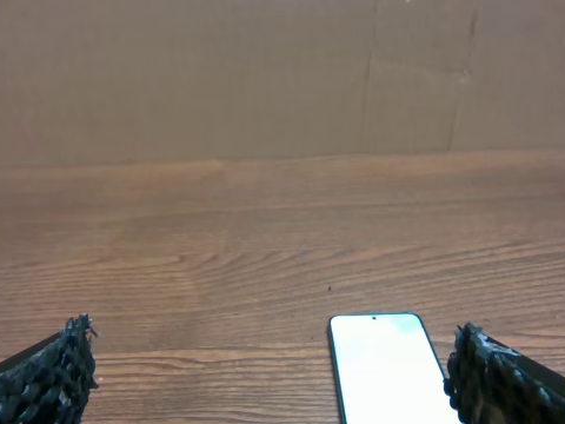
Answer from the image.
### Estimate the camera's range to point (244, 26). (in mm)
526 millimetres

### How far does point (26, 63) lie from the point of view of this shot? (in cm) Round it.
53 centimetres

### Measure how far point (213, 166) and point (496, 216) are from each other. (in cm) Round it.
39 centimetres

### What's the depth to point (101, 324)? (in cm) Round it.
32 centimetres

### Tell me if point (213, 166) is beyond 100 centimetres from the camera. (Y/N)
N

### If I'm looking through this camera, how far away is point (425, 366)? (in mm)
273 millimetres

